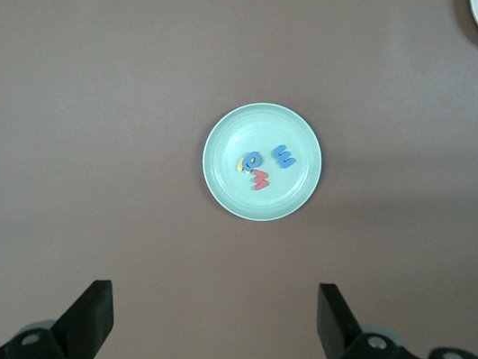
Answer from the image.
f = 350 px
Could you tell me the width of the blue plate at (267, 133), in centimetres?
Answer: It measures about 20 centimetres.
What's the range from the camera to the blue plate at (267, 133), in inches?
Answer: The blue plate at (267, 133) sits about 24 inches away.
